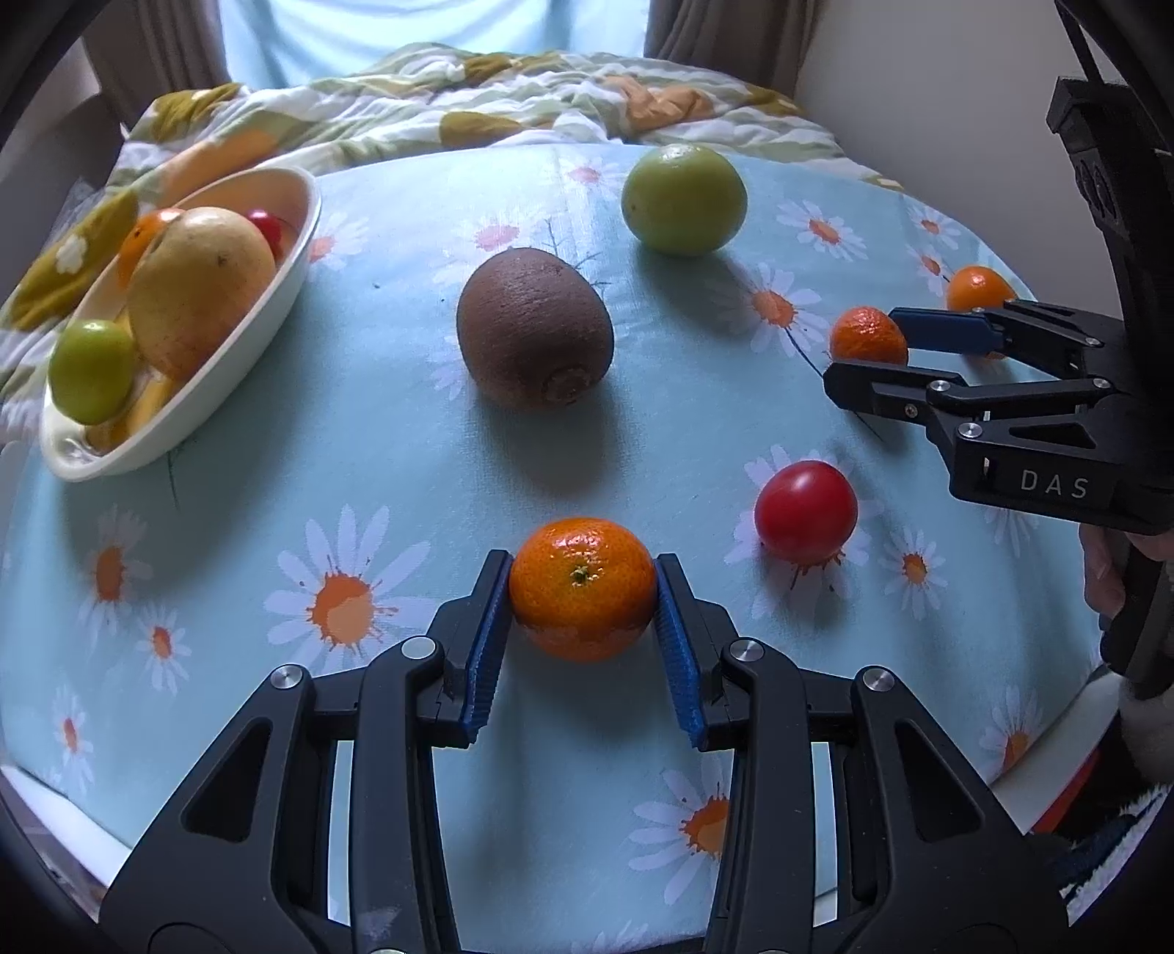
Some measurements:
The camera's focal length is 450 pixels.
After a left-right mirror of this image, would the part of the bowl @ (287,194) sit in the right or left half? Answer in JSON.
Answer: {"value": "right"}
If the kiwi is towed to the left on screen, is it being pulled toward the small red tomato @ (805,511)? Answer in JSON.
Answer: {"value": "no"}
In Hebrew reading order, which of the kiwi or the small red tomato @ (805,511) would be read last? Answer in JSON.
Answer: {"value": "the kiwi"}
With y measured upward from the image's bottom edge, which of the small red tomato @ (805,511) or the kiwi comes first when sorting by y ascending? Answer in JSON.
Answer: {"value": "the small red tomato"}
